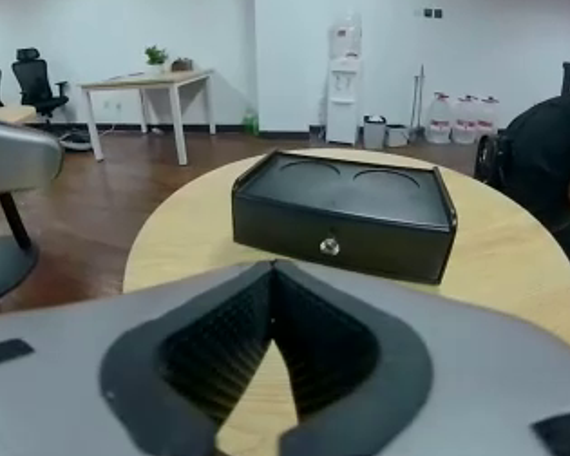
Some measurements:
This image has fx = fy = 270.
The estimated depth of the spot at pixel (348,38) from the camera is 2.02 meters.
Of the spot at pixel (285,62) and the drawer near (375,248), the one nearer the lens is the drawer near (375,248).
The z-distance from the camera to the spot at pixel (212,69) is 2.48 meters.
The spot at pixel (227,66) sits 2.46 meters from the camera.
